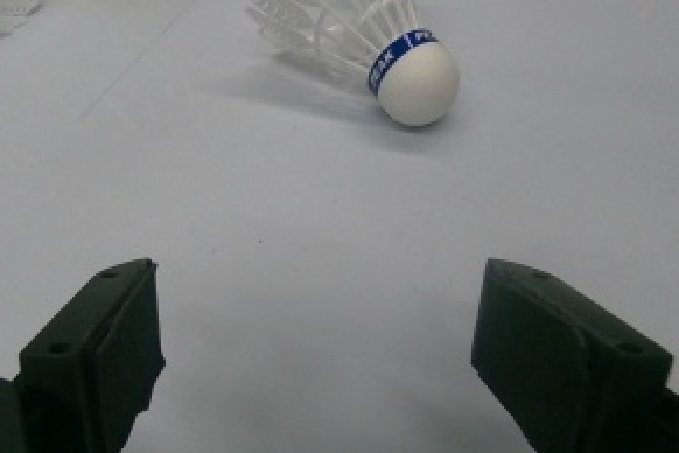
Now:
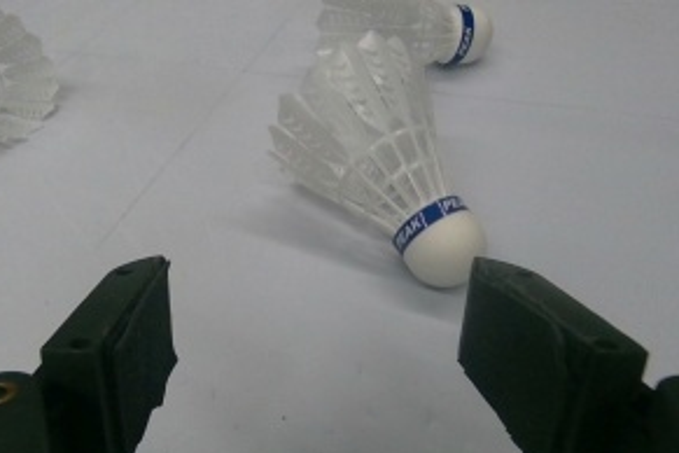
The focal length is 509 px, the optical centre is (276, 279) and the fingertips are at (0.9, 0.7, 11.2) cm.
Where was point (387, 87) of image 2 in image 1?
out of view
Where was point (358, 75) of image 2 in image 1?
out of view
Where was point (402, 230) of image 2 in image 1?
[375, 66]
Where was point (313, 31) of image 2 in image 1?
out of view
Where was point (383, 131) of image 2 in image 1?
out of view
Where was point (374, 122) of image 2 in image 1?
out of view
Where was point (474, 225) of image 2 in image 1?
[445, 55]
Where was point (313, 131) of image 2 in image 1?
out of view
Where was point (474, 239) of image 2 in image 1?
[446, 70]
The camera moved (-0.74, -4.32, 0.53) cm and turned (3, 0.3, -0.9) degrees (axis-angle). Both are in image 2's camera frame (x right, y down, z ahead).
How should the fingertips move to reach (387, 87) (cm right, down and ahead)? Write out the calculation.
Same point in image 1: out of view, so can't triangulate
Depth by eye ≈ 16.1 cm
Right of the camera = (x − centre x) × depth ÷ focal length = (387 − 276) × 16.1 ÷ 509 = 3.5 cm
Down from the camera = (y − centre y) × depth ÷ focal length = (87 − 279) × 16.1 ÷ 509 = -6.1 cm
Offset = (right, down, depth) − fingertips = (3.5, -6.1, 16.1) − (0.9, 0.7, 11.2) = (2.6, -6.8, 4.9) cm
If I closed now, would that point be between the fingertips? no
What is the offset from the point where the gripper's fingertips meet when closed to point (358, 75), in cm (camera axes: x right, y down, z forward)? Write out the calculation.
Same point in image 1: out of view, so can't triangulate
Depth by eye ≈ 16.1 cm
Right of the camera = (x − centre x) × depth ÷ focal length = (358 − 276) × 16.1 ÷ 509 = 2.6 cm
Down from the camera = (y − centre y) × depth ÷ focal length = (75 − 279) × 16.1 ÷ 509 = -6.5 cm
Offset = (right, down, depth) − fingertips = (2.6, -6.5, 16.1) − (0.9, 0.7, 11.2) = (1.7, -7.2, 4.9) cm
If I closed now, would that point be between the fingertips? no
